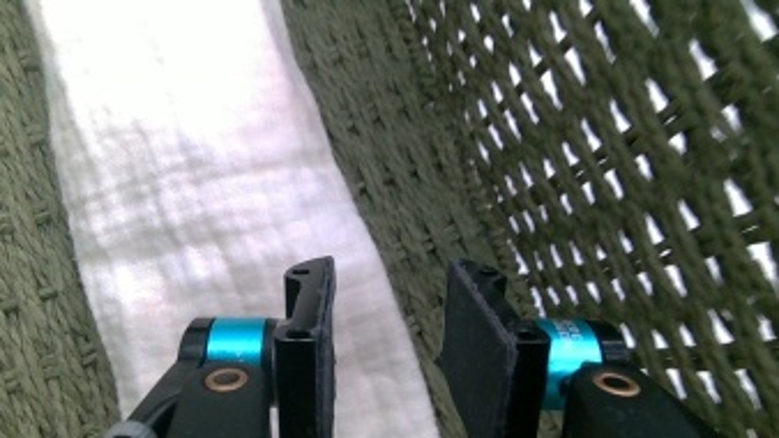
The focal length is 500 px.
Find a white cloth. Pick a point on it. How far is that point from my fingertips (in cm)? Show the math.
Where the fingertips would meet: pixel (383, 309), depth ≈ 11.4 cm
White cloth: pixel (206, 197), depth ≈ 15.9 cm
Ahead = object depth - fingertip depth = 15.9 - 11.4 = 4.5 cm
Right of the fingertips ≈ -5.3 cm
Down from the fingertips ≈ -3.3 cm
Straight-line distance = √(ahead² + right² + down²) = √(4.5² + (-5.3)² + (-3.3)²) = 7.7 cm
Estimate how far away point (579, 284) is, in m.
0.146
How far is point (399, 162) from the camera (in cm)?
17.3
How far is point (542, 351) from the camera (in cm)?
7.5
